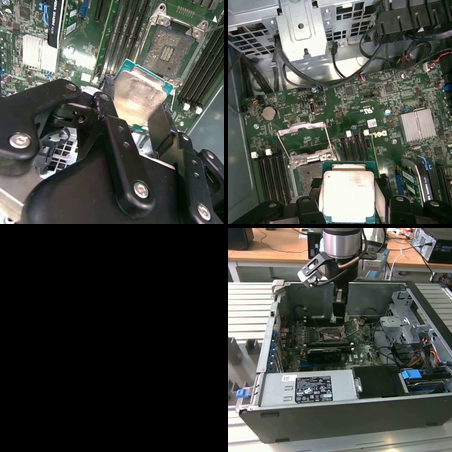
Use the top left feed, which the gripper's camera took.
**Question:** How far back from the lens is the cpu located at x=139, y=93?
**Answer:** It's about 5.6 inches away.

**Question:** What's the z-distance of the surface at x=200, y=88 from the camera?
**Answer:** The depth is 10.3 inches.

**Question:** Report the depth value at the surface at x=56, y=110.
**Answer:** 3.9 inches, roughly.

